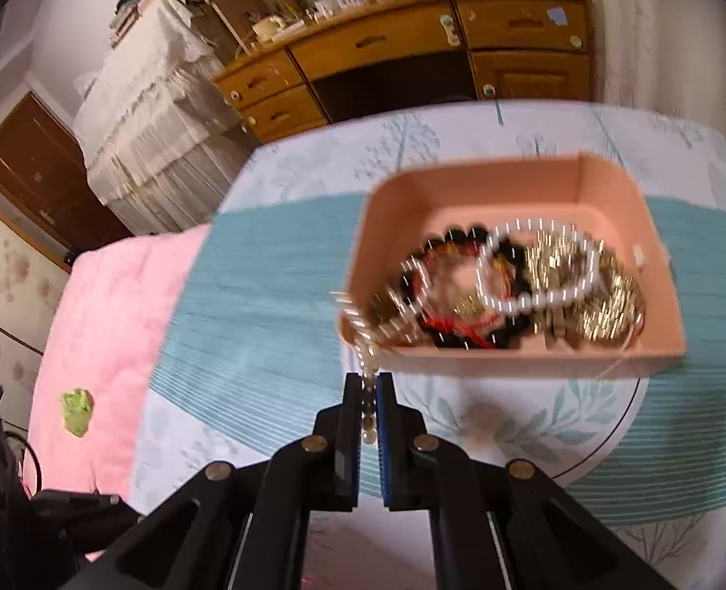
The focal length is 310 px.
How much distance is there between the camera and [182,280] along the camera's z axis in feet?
1.830

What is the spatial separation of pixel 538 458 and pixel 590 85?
2.990ft

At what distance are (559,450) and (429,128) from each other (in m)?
0.301

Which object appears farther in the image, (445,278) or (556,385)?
(445,278)

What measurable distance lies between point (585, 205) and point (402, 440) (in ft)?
0.655

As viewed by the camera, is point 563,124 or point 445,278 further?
point 563,124

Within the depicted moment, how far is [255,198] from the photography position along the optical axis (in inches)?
13.38

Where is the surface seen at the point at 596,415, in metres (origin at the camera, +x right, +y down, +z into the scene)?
(0.125, 0.064, 0.123)

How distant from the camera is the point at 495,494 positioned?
6.2 centimetres

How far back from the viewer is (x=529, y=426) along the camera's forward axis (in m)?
0.137

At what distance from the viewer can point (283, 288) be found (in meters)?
0.251

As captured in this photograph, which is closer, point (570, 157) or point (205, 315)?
point (570, 157)

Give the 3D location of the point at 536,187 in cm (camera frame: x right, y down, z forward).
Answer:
(11.4, -7.2, 17.4)

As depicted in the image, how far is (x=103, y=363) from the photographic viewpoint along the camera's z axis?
58.8 centimetres

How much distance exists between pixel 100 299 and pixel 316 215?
967 mm

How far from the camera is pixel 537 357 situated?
117 millimetres

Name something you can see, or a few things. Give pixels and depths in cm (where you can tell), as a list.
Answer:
- pink box [610, 189]: 14.2 cm
- pearl strand [366, 357]
- pearl bracelet [534, 264]

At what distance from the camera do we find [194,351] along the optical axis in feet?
0.863
